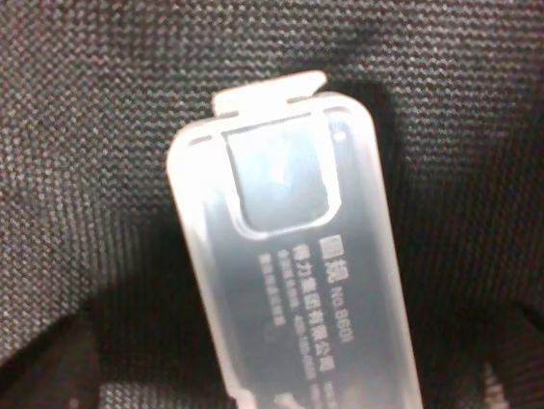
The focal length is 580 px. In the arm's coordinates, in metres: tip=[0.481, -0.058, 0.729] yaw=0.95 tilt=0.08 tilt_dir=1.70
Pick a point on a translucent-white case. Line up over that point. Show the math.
Translucent-white case: pixel (297, 283)
Going straight down, the gripper lands at: (299, 340)
Offset right in the image ≈ -0.003 m
Offset up in the image ≈ 0.025 m
Image right, in the arm's axes = (cos(yaw), sin(yaw)) = (cos(0.95), sin(0.95)) = (0.582, 0.813)
Image up, in the arm's axes = (-sin(yaw), cos(yaw)) = (-0.813, 0.582)
Move = offset right × image right + offset up × image up = -0.003 × (0.582, 0.813) + 0.025 × (-0.813, 0.582) = (-0.022, 0.012) m
Target = tip + move = (0.481, -0.058) + (-0.022, 0.012) = (0.459, -0.046) m
Length of the move = √((-0.022)² + 0.012²) = 0.025 m
Lined up already (within 0.02 m)? 0.025 ≥ 0.02, so no
